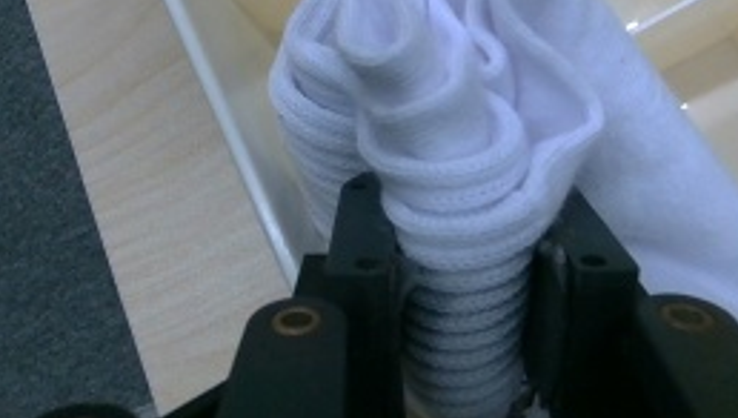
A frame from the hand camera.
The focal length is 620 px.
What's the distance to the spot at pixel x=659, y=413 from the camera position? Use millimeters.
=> 61 millimeters
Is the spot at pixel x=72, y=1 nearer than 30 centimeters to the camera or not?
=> Yes
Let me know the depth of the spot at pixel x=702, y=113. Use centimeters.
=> 16 centimeters
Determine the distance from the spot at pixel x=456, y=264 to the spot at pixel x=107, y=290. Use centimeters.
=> 85 centimeters
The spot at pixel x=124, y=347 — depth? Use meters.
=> 0.84 meters
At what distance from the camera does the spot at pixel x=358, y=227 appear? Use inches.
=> 3 inches
